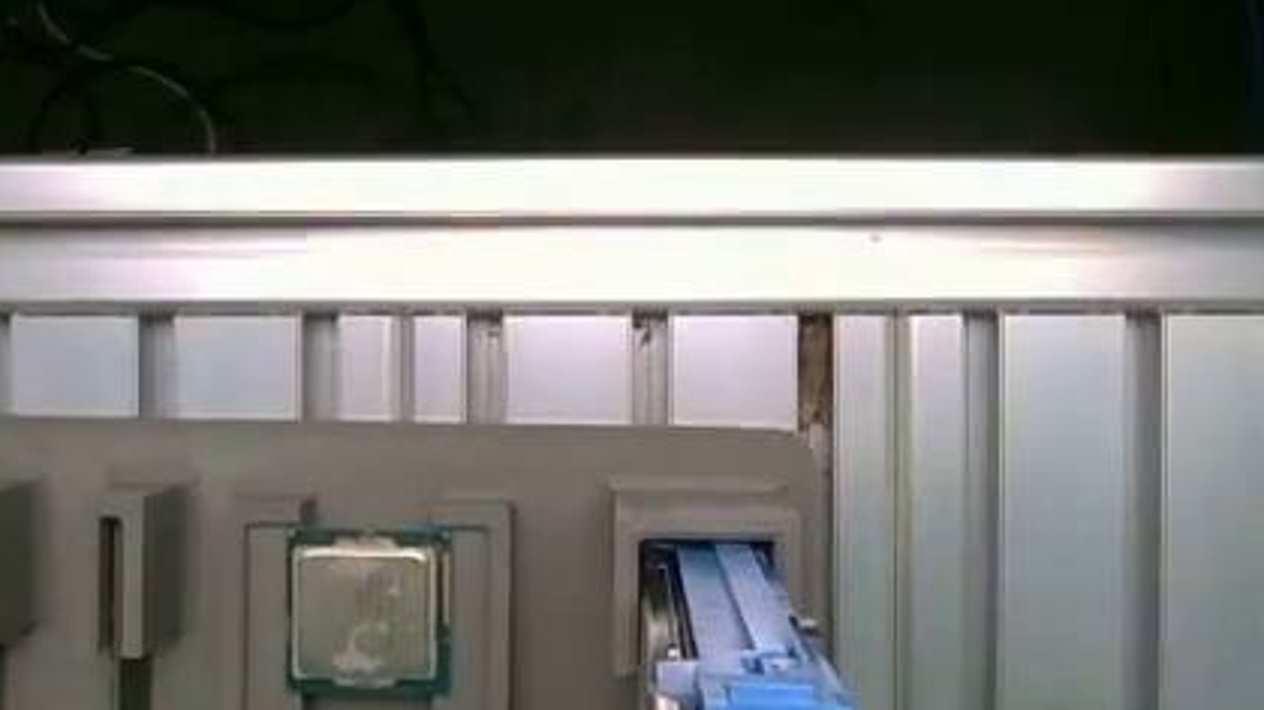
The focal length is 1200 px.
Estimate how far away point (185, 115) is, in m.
1.113
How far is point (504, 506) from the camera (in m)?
0.271
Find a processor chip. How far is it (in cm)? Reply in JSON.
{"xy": [365, 591], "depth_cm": 26.5}
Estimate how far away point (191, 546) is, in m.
0.273
